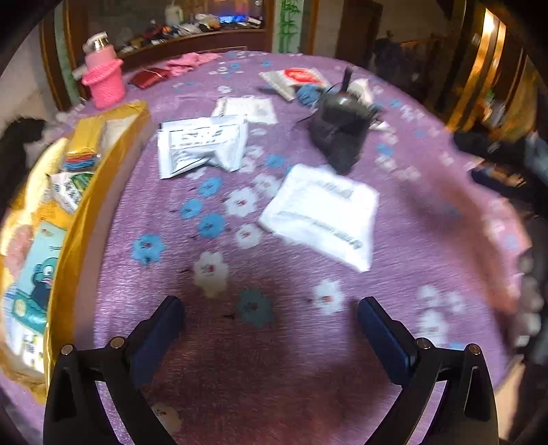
> What depth would a depth sensor at the camera report for the surface at column 165, row 193, in millimeters? Reply in plain English.
It's roughly 150 mm from the lens.
> Does the camera see the surface at column 153, row 379 from a shorter distance than the surface at column 371, row 160?
yes
> which is deeper the surface at column 282, row 220 or the surface at column 326, row 384
Reply in plain English.
The surface at column 282, row 220 is the farther one.
> What is the distance between the camera and the white soft packet at column 322, row 213, in millimeters? Reply in plain English.
Roughly 144 mm from the viewpoint.
